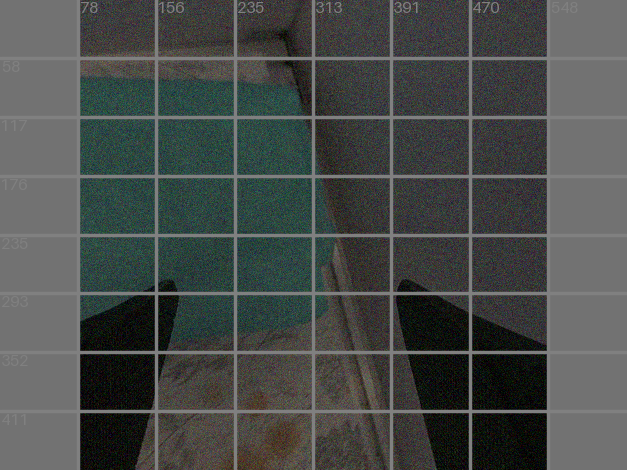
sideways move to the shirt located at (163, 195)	0.105 metres to the left
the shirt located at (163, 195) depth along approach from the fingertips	0.153 metres
